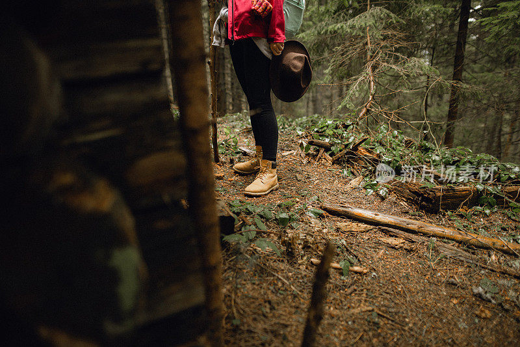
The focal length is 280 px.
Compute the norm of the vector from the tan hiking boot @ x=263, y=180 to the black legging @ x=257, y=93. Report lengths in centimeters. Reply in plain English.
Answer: Around 52.3 centimeters, point to point.
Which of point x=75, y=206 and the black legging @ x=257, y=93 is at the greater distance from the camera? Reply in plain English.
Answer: The black legging @ x=257, y=93, it's more distant.
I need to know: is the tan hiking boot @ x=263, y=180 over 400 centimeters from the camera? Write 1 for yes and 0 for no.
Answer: 0
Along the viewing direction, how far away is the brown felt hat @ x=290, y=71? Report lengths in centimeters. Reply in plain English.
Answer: It's roughly 157.0 centimeters from the lens.
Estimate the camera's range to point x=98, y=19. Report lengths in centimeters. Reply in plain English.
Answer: Point x=98, y=19 sits about 65.1 centimeters away.
